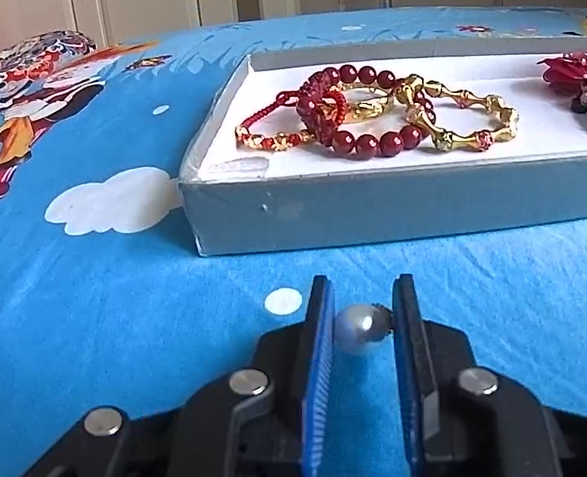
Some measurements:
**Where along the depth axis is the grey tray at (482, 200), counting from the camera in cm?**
approx. 16.0cm

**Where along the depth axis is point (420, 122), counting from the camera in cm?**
approx. 21.8cm

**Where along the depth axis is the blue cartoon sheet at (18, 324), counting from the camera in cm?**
approx. 16.3cm

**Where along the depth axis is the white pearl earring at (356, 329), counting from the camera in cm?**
approx. 12.3cm

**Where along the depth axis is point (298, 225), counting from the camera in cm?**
approx. 17.0cm

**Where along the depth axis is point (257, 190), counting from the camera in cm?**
approx. 16.1cm

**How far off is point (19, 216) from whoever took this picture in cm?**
approx. 22.8cm

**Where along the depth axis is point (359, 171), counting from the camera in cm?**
approx. 15.5cm

